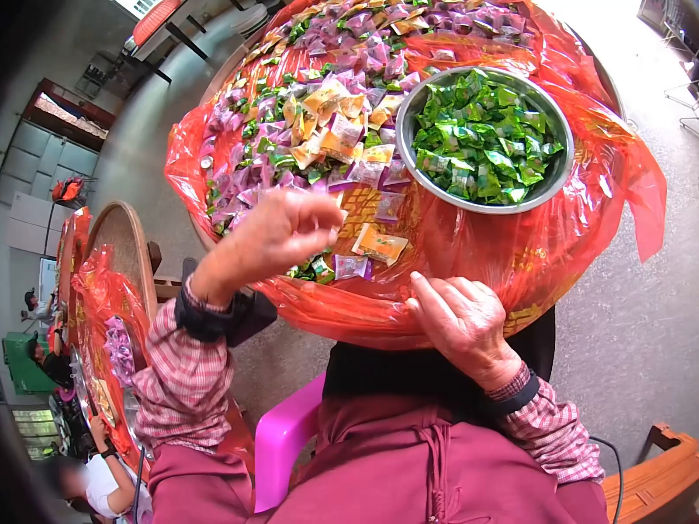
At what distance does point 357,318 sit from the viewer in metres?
0.285

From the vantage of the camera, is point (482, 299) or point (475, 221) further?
point (475, 221)

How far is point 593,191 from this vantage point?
216mm

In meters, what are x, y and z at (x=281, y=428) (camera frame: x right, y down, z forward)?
(-0.116, 0.265, 0.362)

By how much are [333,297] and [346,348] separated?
0.181 meters

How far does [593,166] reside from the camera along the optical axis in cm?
22.6

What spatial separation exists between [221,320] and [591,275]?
1098 millimetres

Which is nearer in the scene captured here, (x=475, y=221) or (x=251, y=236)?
(x=251, y=236)

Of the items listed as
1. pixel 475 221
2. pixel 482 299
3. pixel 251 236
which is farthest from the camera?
pixel 475 221

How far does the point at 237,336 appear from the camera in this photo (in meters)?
0.245

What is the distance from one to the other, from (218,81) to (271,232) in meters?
0.630

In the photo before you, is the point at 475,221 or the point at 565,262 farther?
the point at 475,221

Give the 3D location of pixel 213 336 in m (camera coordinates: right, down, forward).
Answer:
(-0.127, 0.067, 0.217)

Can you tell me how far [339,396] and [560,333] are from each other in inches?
31.31

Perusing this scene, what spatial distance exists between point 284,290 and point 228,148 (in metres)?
0.324

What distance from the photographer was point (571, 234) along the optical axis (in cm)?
22.1

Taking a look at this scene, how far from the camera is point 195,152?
455mm

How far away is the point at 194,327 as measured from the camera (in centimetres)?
19.4

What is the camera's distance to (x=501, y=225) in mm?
270

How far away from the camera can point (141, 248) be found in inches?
21.13

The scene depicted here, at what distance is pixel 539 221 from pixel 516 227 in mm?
29

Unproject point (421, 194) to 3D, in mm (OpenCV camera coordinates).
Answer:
(89, -85, 321)

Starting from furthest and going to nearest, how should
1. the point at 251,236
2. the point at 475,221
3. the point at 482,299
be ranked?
the point at 475,221, the point at 482,299, the point at 251,236
